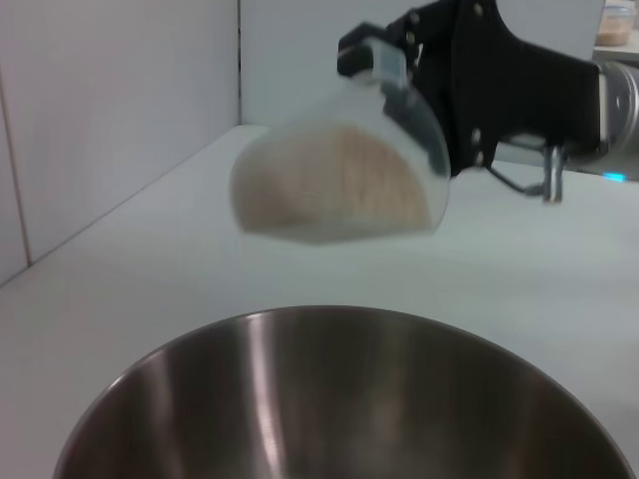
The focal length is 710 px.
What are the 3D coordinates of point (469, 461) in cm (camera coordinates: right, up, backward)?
(7.3, -10.9, -35.0)

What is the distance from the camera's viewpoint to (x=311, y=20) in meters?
0.821

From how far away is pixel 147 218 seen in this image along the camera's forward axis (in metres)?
0.654

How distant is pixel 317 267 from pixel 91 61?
251 millimetres

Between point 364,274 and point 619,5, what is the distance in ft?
4.873

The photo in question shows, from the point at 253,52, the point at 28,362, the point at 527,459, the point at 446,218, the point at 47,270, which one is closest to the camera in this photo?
the point at 527,459

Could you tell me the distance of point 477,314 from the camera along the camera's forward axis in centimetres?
53.7

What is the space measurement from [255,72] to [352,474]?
60.3 centimetres

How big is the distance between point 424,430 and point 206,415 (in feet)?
0.362

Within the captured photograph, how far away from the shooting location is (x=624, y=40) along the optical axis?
1.591 metres

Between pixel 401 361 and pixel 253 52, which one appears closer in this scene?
pixel 401 361

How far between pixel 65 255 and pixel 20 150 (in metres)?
0.097

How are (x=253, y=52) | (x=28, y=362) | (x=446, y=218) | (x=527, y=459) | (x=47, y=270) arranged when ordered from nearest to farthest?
(x=527, y=459), (x=28, y=362), (x=47, y=270), (x=446, y=218), (x=253, y=52)

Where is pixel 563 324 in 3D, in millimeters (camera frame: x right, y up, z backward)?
(178, -63, -528)

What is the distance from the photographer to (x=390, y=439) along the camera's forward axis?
370mm

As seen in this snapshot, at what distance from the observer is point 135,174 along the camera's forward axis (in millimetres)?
691

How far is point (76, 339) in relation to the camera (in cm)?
48.7

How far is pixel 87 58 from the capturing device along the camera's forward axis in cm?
58.6

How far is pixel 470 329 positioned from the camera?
1.702 ft

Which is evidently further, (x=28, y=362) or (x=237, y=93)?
(x=237, y=93)

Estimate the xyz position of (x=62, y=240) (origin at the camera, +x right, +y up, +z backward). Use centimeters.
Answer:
(-21.5, -0.1, -60.2)

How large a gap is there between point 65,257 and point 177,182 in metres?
0.175

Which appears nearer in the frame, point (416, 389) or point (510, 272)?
point (416, 389)
